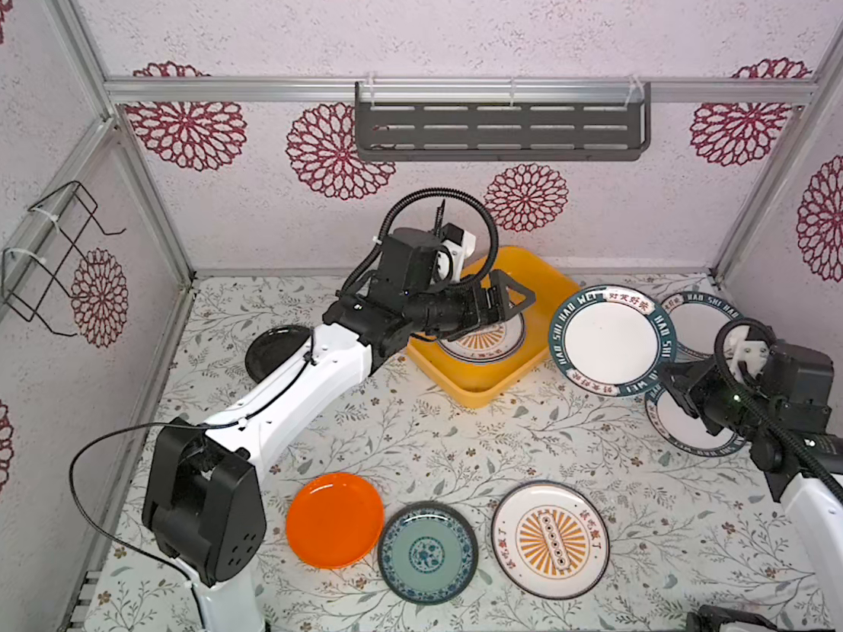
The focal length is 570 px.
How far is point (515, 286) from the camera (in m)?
0.732
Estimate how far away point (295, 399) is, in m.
0.523
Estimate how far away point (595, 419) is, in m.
1.012
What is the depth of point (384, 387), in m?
1.057
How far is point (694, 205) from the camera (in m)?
1.168
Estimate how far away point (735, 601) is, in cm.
82.1
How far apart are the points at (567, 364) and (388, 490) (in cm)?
35.7
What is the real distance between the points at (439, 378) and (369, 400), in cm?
14.4
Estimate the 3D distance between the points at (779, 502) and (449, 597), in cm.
45.6
